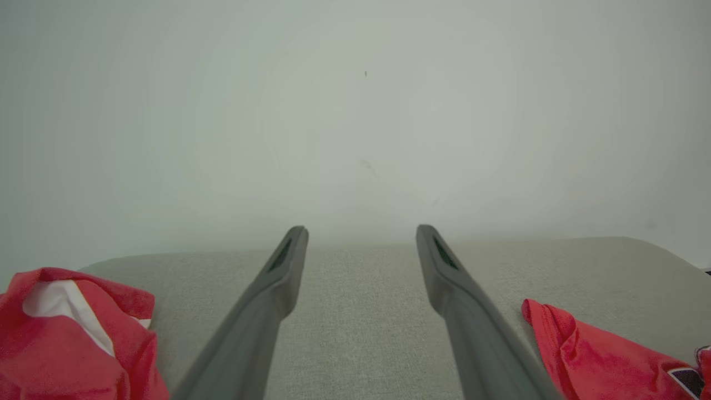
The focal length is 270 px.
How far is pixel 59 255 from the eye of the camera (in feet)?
1.75

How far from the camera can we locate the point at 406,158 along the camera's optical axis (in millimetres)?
524

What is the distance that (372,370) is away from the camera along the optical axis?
232mm

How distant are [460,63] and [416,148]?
0.523 ft

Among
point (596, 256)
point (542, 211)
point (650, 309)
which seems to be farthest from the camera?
point (542, 211)

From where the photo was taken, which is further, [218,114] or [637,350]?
[218,114]

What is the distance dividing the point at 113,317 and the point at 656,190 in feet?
3.46

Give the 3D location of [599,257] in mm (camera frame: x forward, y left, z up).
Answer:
(433, -405, -106)

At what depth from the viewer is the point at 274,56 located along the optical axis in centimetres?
41.6

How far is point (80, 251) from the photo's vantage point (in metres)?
0.53

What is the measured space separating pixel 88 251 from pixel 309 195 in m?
0.47

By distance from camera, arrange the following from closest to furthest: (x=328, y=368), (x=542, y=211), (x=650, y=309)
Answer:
(x=328, y=368) < (x=650, y=309) < (x=542, y=211)

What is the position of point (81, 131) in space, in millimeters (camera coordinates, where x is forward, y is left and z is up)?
(435, 450, 101)

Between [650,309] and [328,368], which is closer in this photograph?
[328,368]

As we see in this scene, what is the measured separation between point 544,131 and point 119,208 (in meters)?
0.83

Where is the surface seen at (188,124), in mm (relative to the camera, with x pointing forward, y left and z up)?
(449, 273, 113)

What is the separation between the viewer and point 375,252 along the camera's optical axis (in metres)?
0.39

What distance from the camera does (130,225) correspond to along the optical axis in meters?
0.52

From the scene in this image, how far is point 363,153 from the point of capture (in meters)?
0.51

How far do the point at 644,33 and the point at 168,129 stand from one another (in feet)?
2.84

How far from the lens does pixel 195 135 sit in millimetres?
459

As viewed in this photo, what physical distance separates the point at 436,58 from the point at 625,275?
440mm
